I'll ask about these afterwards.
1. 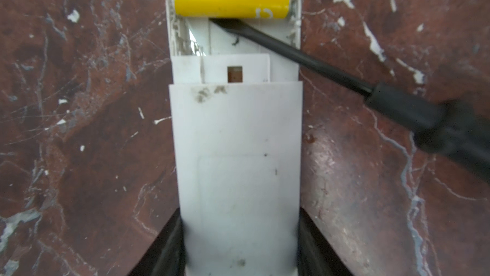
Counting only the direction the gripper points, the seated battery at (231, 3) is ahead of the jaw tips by 1.3 cm.
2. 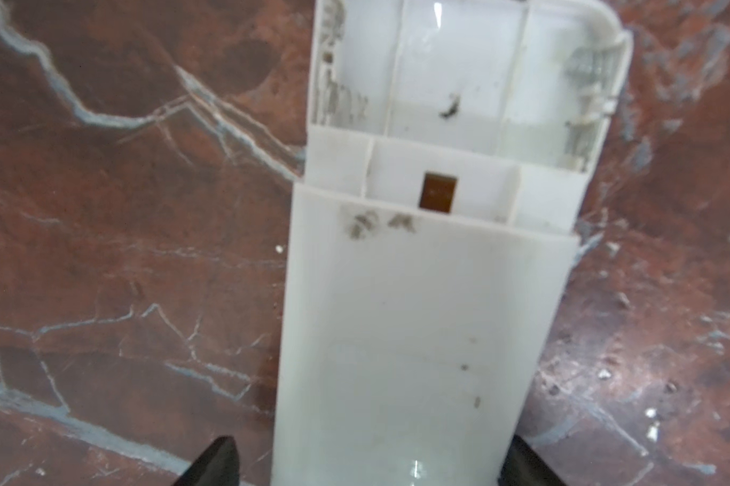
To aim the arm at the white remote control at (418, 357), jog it 1.0 cm right and 3.9 cm up.
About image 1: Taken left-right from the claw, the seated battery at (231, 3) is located 0.3 cm left.
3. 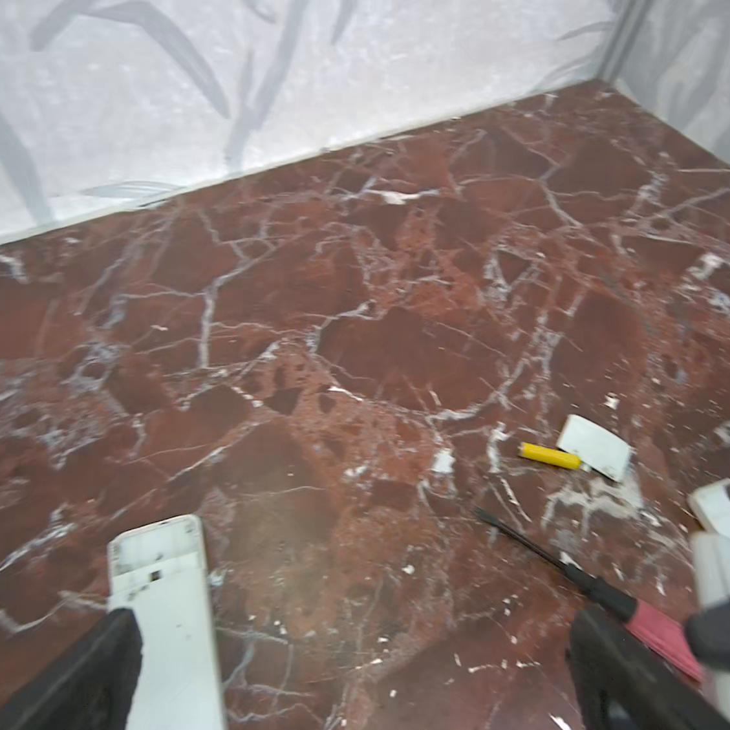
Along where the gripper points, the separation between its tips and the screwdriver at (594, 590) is 13.0 cm.
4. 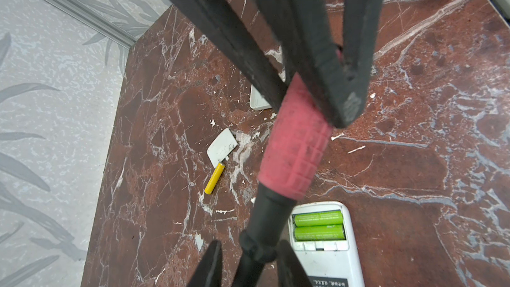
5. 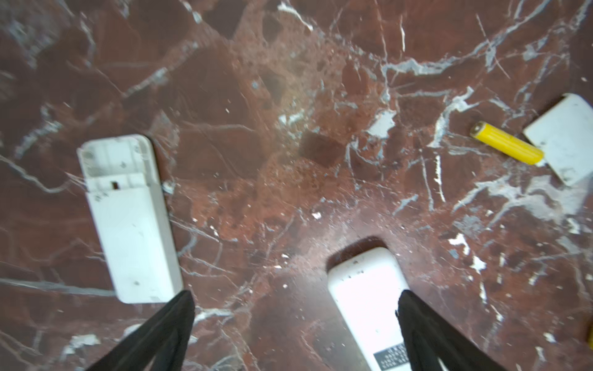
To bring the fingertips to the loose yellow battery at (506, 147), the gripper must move 14.0 cm right, 4.7 cm up and 6.9 cm forward.
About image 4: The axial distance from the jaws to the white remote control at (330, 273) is 3.9 cm.
